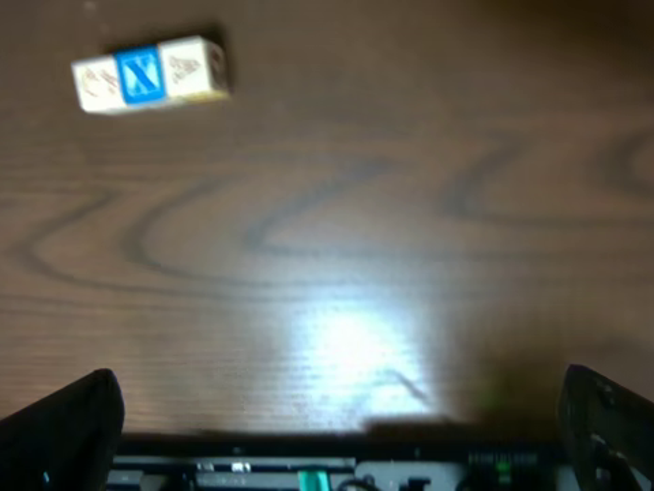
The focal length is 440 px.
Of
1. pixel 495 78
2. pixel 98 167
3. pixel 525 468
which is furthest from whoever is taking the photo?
pixel 98 167

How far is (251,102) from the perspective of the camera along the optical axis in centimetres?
29.1

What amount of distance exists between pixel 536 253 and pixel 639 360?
0.323 ft

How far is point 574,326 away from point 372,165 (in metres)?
0.168

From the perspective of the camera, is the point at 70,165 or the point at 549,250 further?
the point at 70,165

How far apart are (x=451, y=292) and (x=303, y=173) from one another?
12.7cm

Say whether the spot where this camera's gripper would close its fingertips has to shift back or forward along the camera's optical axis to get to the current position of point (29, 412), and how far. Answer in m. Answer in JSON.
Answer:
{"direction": "back", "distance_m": 0.022}

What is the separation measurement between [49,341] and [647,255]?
442mm

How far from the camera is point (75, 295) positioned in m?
0.349

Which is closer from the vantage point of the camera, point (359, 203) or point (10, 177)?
point (359, 203)

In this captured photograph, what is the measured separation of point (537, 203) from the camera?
27.3cm

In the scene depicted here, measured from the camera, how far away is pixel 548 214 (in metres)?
0.273

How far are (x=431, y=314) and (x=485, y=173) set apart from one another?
0.099 metres

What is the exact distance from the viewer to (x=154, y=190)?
31.7 centimetres

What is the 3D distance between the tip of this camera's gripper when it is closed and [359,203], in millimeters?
208

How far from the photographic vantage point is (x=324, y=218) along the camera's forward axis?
0.980 feet

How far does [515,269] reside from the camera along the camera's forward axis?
0.284m

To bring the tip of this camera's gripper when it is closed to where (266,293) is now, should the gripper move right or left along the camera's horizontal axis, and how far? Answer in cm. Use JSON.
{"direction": "left", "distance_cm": 4.4}

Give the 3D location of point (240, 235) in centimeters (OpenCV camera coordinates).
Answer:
(-6.1, -0.7, 31.3)

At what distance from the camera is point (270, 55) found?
0.926 feet

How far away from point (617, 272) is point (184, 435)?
13.35 inches

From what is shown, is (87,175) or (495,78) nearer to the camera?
(495,78)

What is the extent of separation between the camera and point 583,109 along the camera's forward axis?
257 millimetres

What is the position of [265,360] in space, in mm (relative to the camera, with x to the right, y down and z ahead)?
(-46, 86, 330)

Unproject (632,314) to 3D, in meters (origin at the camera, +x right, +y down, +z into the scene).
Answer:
(0.194, 0.044, 0.276)

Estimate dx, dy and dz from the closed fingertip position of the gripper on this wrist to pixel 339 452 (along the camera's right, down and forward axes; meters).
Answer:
(0.009, 0.116, 0.227)

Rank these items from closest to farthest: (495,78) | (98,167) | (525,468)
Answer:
(495,78), (525,468), (98,167)
